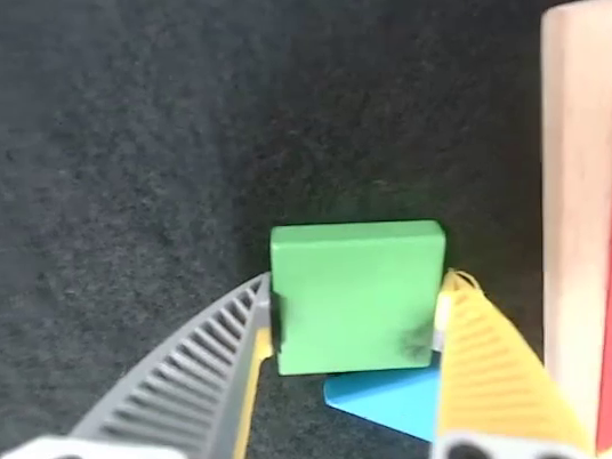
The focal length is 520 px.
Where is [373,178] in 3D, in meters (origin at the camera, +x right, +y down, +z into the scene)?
(0.013, -0.010, 0.101)

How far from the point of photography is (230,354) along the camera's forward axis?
0.097 meters

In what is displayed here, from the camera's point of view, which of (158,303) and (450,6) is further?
(158,303)

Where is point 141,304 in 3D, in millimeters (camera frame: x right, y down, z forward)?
(-36, 16, 114)

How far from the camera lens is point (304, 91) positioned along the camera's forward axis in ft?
0.303

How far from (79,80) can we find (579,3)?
0.085 meters

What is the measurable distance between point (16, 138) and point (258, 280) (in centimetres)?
5.3

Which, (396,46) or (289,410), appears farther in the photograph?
(289,410)

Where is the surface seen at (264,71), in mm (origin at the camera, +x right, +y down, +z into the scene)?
(-7, -28, 91)

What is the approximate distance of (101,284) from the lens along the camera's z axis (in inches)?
4.41

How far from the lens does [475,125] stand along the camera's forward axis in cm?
9.5

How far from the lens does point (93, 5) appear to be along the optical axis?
0.086 m

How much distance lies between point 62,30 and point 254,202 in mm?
45

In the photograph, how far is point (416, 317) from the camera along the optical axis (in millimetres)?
107

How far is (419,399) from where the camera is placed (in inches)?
4.49

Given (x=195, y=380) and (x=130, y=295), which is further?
(x=130, y=295)

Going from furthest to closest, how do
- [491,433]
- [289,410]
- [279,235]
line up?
[289,410]
[279,235]
[491,433]

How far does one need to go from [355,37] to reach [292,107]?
0.016 metres

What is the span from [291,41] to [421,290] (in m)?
0.054

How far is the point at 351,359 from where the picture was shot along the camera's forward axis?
113 mm

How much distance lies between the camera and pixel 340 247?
0.099m

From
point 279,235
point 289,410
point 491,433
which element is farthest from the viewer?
point 289,410

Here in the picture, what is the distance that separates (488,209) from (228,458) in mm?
66
